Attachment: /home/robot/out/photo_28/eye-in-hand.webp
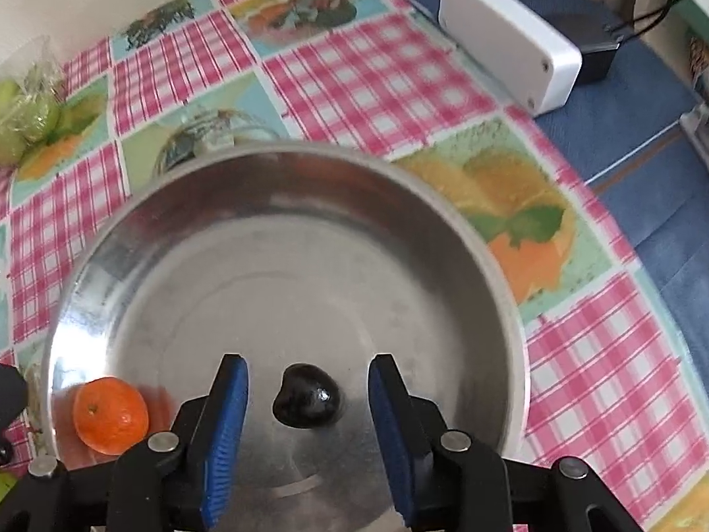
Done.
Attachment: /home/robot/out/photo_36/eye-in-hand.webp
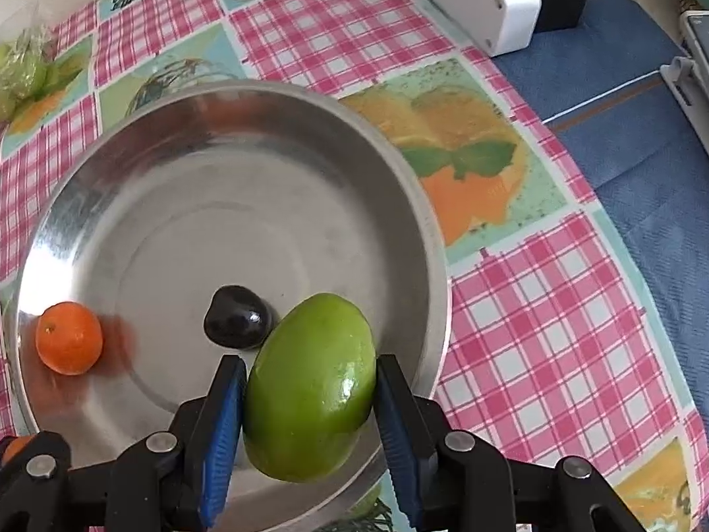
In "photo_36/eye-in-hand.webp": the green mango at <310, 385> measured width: 3.5 centimeters
